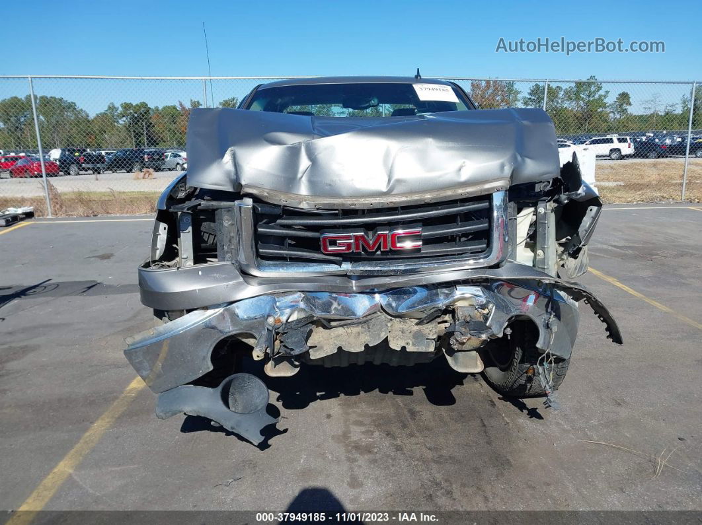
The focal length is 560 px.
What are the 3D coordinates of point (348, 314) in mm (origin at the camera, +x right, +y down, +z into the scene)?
(-11, 245, 2660)

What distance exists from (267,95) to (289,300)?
2.45 m

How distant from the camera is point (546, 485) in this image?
2.77 meters

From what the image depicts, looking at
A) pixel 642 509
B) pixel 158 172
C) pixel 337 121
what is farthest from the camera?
pixel 158 172

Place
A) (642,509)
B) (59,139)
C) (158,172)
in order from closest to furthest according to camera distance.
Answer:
(642,509), (59,139), (158,172)

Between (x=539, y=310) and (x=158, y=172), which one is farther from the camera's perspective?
(x=158, y=172)

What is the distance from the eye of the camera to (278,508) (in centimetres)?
262

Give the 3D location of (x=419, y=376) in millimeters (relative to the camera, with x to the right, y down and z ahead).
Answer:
(494, 825, 4039)

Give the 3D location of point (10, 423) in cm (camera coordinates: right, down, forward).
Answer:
(-208, 99, 342)

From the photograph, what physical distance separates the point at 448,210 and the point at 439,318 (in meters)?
0.54

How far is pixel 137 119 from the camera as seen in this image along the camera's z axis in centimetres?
1207

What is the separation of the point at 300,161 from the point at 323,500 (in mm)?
1630

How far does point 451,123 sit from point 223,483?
2174mm

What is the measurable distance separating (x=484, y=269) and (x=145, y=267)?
1.76 metres

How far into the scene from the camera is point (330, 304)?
2.67 metres

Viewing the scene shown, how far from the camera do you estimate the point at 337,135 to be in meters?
2.73

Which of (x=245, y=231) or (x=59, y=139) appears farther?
(x=59, y=139)

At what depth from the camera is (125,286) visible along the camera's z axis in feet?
21.0

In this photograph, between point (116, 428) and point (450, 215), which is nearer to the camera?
point (450, 215)

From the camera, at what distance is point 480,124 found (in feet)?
9.59

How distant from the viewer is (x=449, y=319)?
278 centimetres

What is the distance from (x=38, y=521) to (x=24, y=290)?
4.44m

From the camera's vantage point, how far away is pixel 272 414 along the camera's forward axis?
11.5 feet
